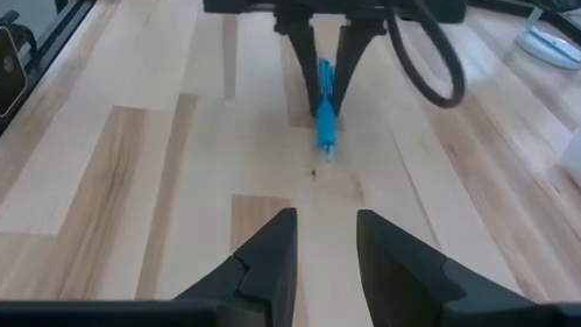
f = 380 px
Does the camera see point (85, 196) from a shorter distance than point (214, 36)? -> yep
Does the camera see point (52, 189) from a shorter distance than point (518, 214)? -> yep
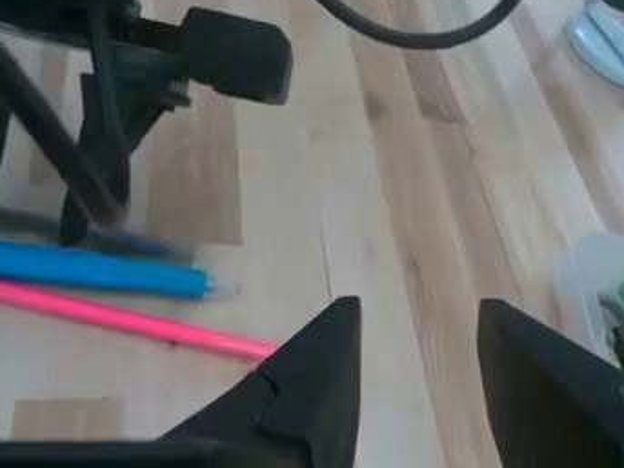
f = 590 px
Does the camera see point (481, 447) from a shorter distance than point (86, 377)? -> nope
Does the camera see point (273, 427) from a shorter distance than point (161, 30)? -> yep
